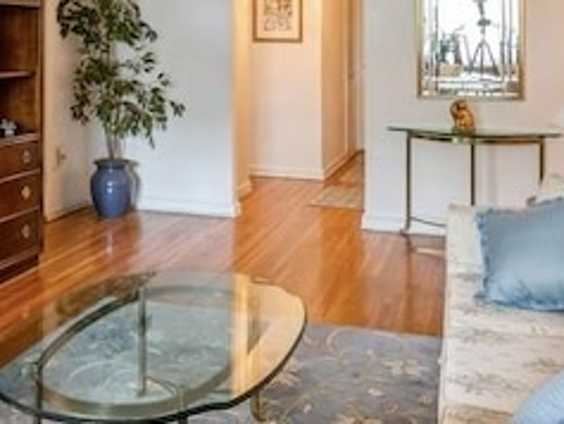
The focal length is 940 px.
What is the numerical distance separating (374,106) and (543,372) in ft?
14.2

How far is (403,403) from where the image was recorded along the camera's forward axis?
3.54 m

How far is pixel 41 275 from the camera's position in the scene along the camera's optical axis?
17.1 feet

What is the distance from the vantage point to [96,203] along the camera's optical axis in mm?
7018

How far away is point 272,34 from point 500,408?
733cm

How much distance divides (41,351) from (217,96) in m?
4.61

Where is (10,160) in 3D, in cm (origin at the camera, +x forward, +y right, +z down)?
(496, -147, -28)

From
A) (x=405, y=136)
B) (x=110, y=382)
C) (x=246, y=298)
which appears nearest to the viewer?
(x=110, y=382)

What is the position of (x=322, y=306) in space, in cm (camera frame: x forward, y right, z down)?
(482, 19, 47)

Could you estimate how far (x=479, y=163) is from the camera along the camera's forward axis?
674cm

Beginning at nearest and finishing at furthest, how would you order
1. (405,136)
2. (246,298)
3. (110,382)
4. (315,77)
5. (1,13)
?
(110,382) < (246,298) < (1,13) < (405,136) < (315,77)

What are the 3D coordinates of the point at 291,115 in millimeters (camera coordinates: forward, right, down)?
(9424, 74, -950)

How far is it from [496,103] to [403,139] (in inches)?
25.7

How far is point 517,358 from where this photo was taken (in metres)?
2.79

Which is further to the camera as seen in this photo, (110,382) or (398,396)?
(398,396)

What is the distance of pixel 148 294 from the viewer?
3.56 m

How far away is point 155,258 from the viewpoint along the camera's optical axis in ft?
19.1

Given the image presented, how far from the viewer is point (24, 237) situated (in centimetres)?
518

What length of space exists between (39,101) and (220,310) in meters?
2.42

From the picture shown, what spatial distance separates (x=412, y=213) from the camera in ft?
22.6

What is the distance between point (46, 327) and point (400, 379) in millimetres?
1458

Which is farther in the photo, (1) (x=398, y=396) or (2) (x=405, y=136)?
(2) (x=405, y=136)

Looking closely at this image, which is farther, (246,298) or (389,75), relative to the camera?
(389,75)
